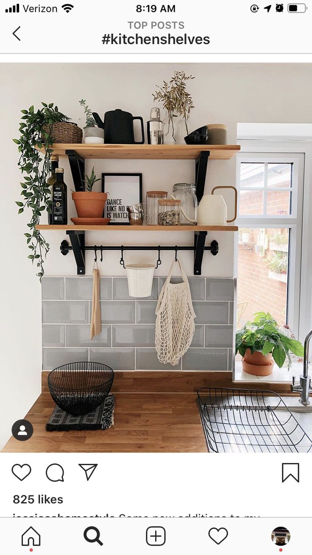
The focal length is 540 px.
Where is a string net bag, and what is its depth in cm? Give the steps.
Position in the image: (174, 319)
Opposite edges: (170, 363), (178, 260)
Size in the image = √((178 − 170)² + (363 − 260)²) = 103 px
Actual size ≈ 43.3 cm
Distance = focal length × actual size ÷ size in the image = 540 × 43.3 ÷ 103 = 227.0 cm
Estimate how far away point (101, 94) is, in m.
2.234
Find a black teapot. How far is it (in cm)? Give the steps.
Position in the image: (118, 127)
Opposite edges: (93, 116), (143, 138)
Size in the image = √((143 − 93)² + (138 − 116)²) = 55 px
Actual size ≈ 21.3 cm
Distance = focal length × actual size ÷ size in the image = 540 × 21.3 ÷ 55 = 209.1 cm
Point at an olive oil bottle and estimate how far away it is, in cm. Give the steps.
Position in the image: (52, 181)
Opposite edges: (49, 224), (54, 154)
Size in the image = √((54 − 49)² + (224 − 154)²) = 70 px
Actual size ≈ 28.0 cm
Distance = focal length × actual size ÷ size in the image = 540 × 28.0 ÷ 70 = 216.0 cm
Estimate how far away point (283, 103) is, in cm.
225.5
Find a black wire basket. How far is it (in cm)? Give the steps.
Position in the image: (80, 386)
Opposite edges: (50, 393), (113, 378)
Size in the image = √((113 − 50)² + (393 − 378)²) = 65 px
Actual size ≈ 27.1 cm
Distance = focal length × actual size ÷ size in the image = 540 × 27.1 ÷ 65 = 225.1 cm
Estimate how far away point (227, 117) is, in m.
2.250
